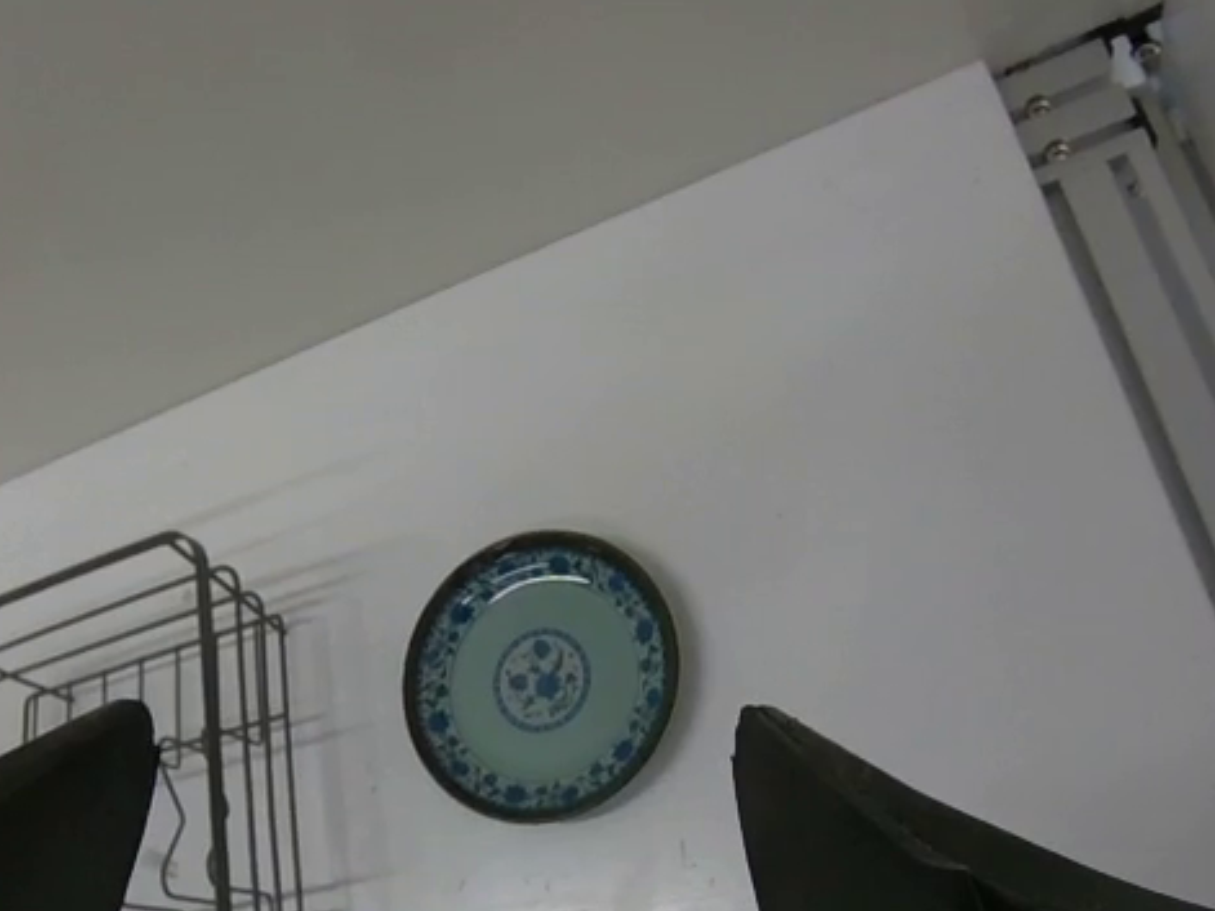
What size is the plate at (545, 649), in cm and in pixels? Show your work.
True size ≈ 14.9 cm
Edges: (541, 532), (541, 821)
Size in pixels = 821 - 532 = 289 px
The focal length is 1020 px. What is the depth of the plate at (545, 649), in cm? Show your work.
Depth = focal length * true size / size in pixels = 1020 * 14.9 / 289 = 52.6 cm
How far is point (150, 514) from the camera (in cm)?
69.4
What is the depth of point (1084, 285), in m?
0.47
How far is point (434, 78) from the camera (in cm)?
47.8
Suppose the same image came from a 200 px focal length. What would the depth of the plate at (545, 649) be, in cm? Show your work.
Depth = focal length * true size / size in pixels = 200 * 14.9 / 289 = 10.3 cm
